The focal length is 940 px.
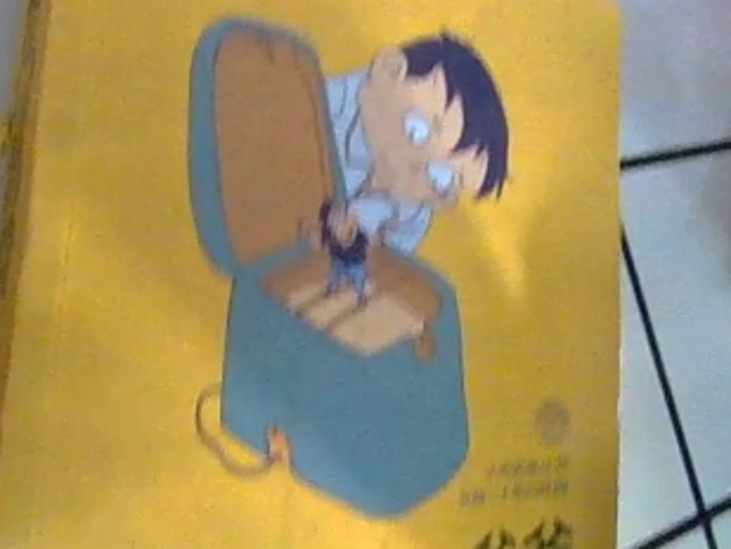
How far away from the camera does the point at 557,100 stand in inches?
9.40

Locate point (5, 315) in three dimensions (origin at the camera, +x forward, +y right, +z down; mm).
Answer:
(149, -59, 7)

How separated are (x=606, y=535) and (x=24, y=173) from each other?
154mm

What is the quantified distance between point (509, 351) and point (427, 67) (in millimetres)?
66

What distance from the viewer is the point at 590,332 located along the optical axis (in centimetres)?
23.3

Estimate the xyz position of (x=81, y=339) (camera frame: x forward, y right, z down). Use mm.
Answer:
(153, -48, 11)

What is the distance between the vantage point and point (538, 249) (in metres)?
0.228

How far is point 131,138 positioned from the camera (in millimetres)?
165

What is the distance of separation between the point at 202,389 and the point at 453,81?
0.312 ft

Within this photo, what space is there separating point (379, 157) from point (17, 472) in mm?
100

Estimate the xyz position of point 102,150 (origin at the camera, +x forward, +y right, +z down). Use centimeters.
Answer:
(16.1, -4.6, -2.2)

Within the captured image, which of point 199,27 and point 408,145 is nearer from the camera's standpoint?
point 199,27

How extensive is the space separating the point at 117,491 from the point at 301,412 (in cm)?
4.1

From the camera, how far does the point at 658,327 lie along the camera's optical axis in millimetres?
277

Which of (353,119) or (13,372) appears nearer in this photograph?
(13,372)

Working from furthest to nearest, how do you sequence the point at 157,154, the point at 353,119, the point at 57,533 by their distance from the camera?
1. the point at 353,119
2. the point at 157,154
3. the point at 57,533

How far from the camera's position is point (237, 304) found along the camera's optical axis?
0.174m

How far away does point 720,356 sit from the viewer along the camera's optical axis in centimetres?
29.1

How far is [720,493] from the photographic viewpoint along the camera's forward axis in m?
0.278

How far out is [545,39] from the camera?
239 mm

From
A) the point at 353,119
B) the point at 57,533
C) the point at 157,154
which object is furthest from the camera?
the point at 353,119

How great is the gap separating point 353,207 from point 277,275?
0.082 feet

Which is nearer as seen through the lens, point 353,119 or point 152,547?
point 152,547
